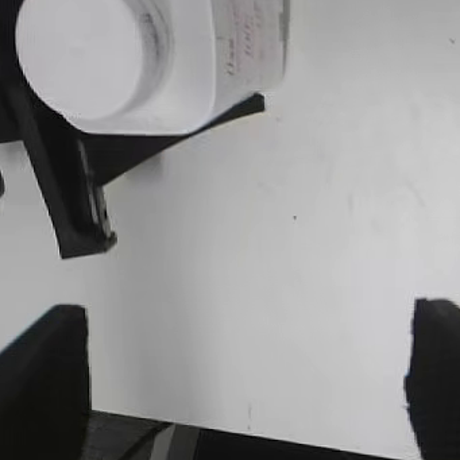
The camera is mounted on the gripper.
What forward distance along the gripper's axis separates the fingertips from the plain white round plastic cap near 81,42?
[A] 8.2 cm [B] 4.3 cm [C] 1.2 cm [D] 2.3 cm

[A] 8.2 cm

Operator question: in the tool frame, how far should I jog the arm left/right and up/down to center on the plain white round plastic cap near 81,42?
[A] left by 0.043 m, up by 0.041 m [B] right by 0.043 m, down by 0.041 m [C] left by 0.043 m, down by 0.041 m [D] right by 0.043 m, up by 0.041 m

[A] left by 0.043 m, up by 0.041 m

